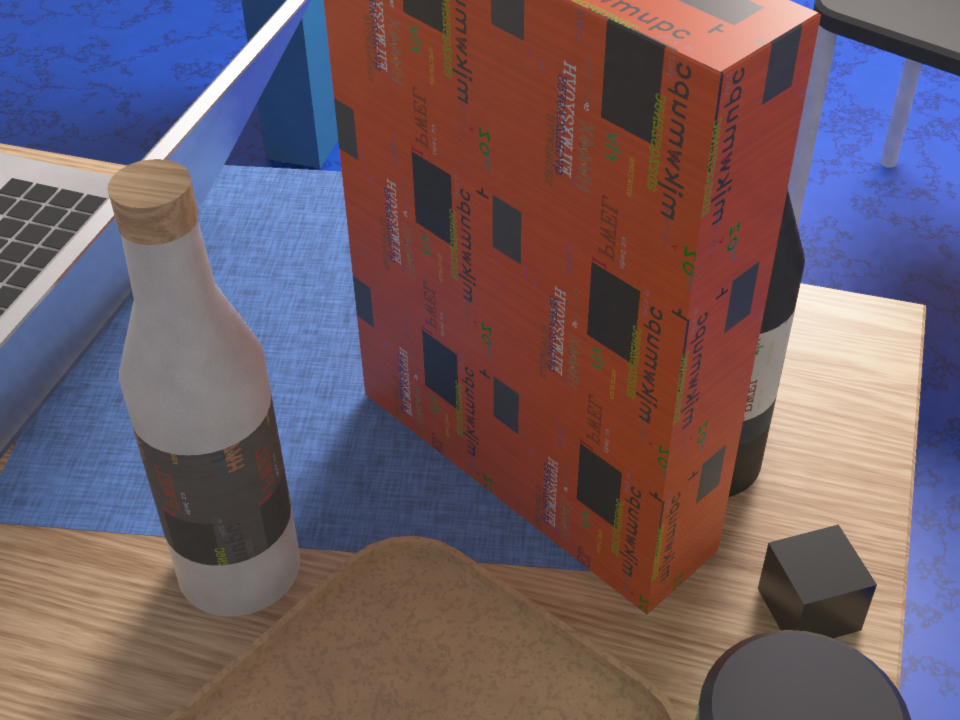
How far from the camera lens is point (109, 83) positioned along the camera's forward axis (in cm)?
237.9

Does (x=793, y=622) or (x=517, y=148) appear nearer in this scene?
(x=517, y=148)

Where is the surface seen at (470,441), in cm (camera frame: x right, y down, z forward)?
(-0.5, 4.1, 64.9)

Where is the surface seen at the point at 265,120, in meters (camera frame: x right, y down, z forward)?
(-0.357, -0.399, 2.136)

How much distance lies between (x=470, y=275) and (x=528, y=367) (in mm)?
48

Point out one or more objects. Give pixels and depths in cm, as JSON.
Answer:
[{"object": "box", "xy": [572, 249], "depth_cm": 50.5}, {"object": "bottle", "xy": [200, 404], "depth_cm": 51.2}]

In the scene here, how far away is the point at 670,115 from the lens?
0.428 metres

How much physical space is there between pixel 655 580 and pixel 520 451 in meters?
0.088

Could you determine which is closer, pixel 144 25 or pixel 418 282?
pixel 418 282

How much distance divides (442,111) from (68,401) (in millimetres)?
312

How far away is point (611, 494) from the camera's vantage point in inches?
22.65

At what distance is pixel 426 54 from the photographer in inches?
20.13

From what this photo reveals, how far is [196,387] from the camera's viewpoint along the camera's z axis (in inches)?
20.03

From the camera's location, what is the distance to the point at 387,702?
57.2cm

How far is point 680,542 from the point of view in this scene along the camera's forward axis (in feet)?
1.932

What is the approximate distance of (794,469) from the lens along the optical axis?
2.203 feet

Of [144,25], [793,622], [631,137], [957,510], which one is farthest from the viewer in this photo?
[144,25]

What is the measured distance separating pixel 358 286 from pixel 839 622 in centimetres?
28.4
